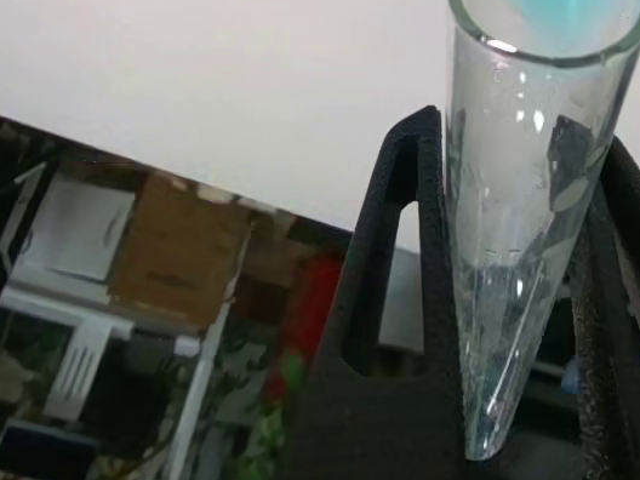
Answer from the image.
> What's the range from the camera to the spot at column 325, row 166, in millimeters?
441mm.
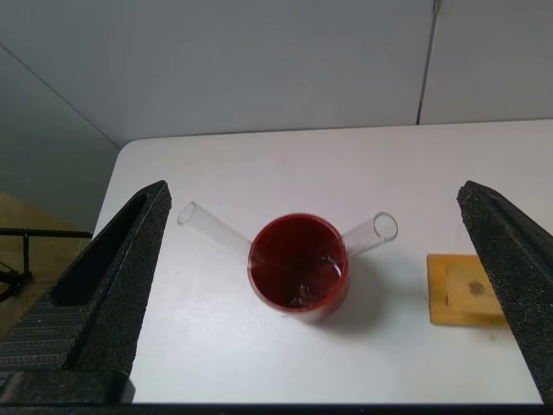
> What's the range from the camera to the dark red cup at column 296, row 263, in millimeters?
382mm.
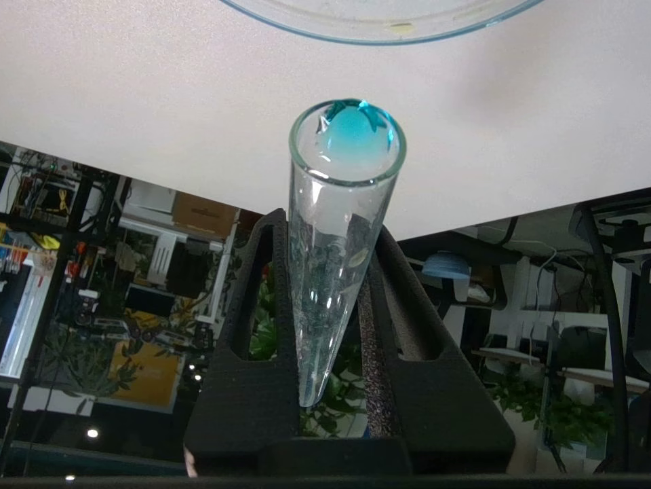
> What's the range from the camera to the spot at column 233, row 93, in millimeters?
226mm.
